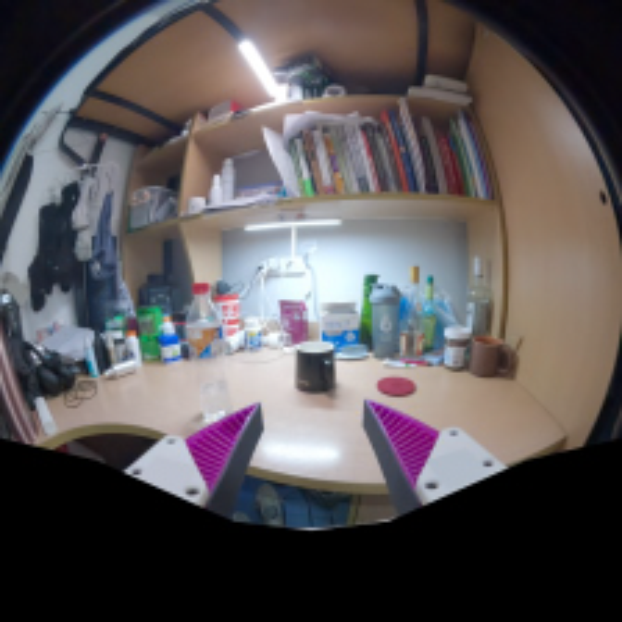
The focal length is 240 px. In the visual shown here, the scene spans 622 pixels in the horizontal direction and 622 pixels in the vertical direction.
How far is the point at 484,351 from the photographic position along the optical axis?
0.51m

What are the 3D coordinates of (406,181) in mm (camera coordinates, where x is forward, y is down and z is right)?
(567, -353, 261)

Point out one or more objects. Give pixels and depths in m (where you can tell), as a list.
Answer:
- small cup (484,356): 0.508 m
- tall clear bottle (476,304)
- dark cup (315,367): 0.516 m
- beige desk (306,440): 0.349 m

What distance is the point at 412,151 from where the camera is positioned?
530 mm

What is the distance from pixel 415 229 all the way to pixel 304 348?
68.7cm

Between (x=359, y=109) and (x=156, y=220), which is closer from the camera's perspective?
(x=359, y=109)

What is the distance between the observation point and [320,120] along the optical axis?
0.56m

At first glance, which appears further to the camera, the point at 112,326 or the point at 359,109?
the point at 112,326

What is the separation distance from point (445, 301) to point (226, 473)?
782 millimetres

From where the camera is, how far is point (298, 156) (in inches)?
25.49

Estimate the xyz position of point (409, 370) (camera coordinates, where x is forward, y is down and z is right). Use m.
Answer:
(0.616, 0.168, 0.267)

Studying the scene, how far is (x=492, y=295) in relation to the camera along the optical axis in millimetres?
597

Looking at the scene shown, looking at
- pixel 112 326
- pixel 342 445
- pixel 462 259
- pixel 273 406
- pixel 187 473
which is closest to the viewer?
pixel 187 473

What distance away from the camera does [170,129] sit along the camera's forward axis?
2.334 ft

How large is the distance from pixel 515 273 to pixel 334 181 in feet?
1.91

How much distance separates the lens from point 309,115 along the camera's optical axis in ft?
1.75

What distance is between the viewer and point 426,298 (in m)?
0.73

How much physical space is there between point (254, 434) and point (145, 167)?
1256mm
